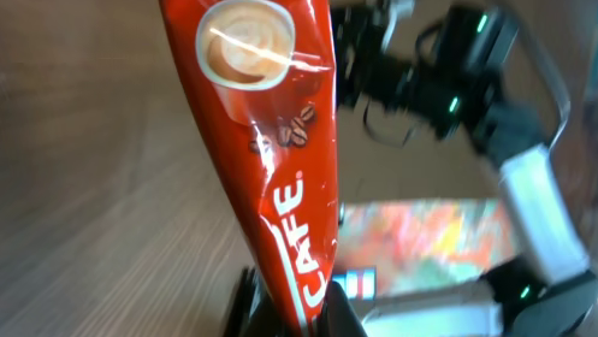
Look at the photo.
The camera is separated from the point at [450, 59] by 0.38 m.
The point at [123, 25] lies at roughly 0.27 m from the camera.
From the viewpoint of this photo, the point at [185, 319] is 0.37 m away.
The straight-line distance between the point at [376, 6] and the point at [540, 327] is 0.42 m.
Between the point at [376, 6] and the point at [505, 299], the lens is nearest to the point at [376, 6].
